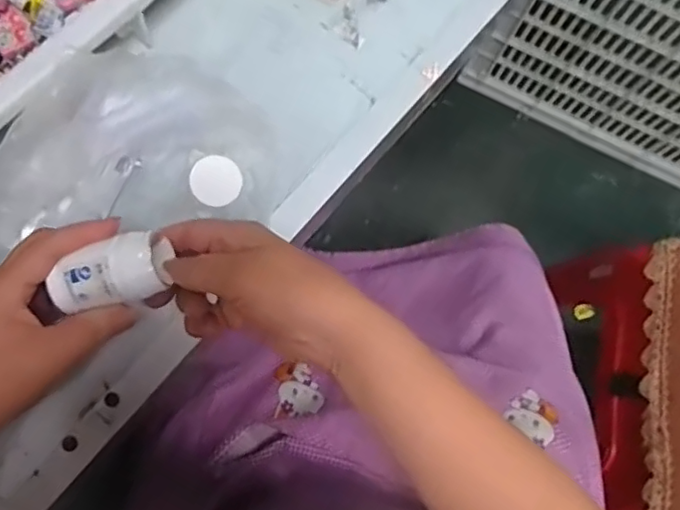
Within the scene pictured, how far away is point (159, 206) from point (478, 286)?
30.7cm

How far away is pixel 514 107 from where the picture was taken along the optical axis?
1.203 m

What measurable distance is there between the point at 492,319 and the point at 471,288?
4.0cm

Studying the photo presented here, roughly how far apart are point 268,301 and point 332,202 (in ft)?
0.540

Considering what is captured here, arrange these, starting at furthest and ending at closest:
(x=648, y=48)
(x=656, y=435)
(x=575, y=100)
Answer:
(x=575, y=100), (x=648, y=48), (x=656, y=435)

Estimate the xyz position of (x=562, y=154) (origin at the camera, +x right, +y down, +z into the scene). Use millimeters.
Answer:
(422, -191, 1184)

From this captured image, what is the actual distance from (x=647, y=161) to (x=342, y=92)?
92.3cm

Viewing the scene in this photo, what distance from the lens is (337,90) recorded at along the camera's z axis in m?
0.490

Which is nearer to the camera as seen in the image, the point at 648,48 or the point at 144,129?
the point at 144,129

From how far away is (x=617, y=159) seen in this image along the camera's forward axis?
48.71 inches

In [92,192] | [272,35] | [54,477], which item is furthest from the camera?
[272,35]

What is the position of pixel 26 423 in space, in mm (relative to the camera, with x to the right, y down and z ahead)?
(-210, 113, 399)

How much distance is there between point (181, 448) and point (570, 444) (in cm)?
30.5

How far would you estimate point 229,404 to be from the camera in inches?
19.50

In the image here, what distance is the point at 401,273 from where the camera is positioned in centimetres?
65.5

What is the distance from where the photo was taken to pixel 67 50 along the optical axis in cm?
39.5

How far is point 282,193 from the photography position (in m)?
0.461

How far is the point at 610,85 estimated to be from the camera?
1090 millimetres

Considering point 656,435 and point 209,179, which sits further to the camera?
point 656,435

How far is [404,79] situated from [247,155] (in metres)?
0.144

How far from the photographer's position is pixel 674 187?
120.9cm

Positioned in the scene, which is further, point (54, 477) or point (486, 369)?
point (486, 369)

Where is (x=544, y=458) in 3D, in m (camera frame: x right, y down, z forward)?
(0.105, 0.105, 0.320)
